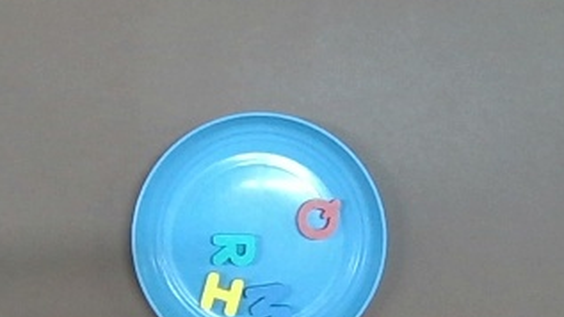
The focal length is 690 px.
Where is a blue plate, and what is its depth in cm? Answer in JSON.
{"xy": [178, 186], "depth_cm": 54.6}
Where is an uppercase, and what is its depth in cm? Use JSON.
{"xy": [225, 294], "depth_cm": 55.4}
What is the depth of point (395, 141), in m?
0.547
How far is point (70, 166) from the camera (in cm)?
55.9
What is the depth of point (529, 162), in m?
0.544
